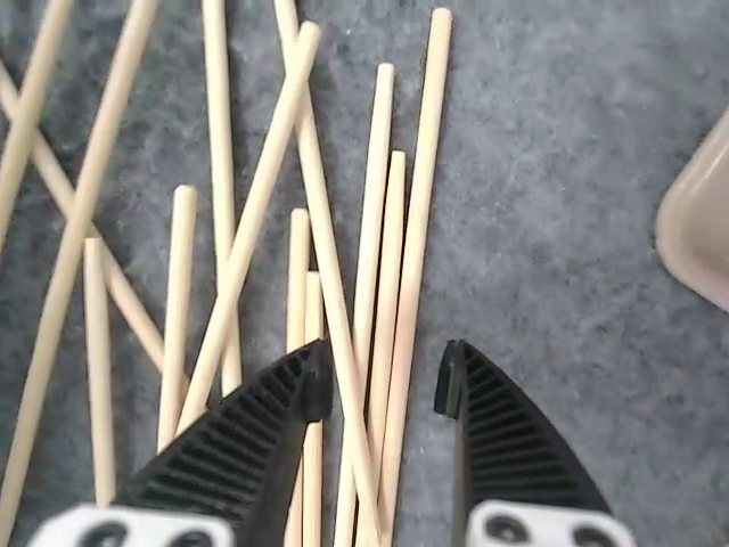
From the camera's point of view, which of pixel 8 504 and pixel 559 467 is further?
pixel 8 504

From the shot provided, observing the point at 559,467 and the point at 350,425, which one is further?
the point at 350,425

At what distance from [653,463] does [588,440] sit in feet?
0.072

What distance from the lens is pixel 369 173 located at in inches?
5.79

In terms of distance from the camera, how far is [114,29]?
147 millimetres

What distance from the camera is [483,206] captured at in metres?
0.152

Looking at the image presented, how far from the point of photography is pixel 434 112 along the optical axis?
5.72 inches

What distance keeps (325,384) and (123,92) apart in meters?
0.096

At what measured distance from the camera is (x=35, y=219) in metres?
0.153

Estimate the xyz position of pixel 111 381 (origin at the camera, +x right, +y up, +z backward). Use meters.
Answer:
(-0.082, -0.033, -0.160)

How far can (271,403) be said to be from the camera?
0.106 m

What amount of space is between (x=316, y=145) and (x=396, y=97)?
2.7cm

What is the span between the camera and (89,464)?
16.4 centimetres

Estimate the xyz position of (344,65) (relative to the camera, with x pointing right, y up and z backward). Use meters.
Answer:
(-0.009, 0.060, -0.148)

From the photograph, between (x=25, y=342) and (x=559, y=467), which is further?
(x=25, y=342)

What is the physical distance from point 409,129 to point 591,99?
0.053 m

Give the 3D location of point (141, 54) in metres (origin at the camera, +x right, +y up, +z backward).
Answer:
(-0.067, 0.063, -0.148)

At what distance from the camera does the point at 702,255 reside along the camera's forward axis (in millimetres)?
148

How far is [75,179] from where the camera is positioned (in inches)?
6.01

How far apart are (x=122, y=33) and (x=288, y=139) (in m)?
0.057

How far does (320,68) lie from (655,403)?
14.2 centimetres
